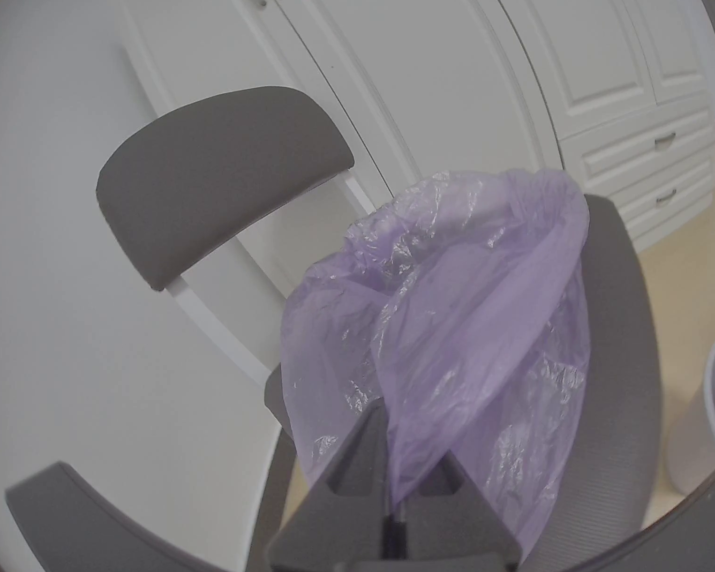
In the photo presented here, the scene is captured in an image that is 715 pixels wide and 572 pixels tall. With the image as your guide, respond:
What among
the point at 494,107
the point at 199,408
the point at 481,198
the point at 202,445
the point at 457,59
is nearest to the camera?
the point at 481,198

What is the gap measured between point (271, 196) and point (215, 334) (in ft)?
0.65

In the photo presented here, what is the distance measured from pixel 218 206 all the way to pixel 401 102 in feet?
1.26

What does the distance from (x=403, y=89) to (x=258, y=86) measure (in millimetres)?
303

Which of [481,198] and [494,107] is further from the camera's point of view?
[494,107]

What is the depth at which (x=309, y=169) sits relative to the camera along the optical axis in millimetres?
360

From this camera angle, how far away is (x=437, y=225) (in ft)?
0.79

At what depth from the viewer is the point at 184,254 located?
0.26 meters

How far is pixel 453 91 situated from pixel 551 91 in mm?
225

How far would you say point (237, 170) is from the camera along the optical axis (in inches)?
11.59

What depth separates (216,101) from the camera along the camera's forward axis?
284mm

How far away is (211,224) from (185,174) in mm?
73

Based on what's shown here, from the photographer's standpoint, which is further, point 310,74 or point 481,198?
point 310,74

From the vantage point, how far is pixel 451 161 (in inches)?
17.58

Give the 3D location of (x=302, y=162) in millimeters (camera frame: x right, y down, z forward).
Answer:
(-90, -191, 352)

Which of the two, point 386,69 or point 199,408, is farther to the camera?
point 199,408

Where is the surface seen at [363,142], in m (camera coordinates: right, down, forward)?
(0.006, -0.295, 0.455)

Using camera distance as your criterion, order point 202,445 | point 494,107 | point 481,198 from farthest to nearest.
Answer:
point 202,445
point 494,107
point 481,198

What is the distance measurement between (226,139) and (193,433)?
0.63 metres

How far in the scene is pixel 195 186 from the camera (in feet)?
0.86

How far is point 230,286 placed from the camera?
2.489 feet

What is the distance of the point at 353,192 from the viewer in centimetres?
44.1

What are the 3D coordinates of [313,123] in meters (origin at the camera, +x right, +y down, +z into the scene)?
(-0.083, -0.277, 0.368)
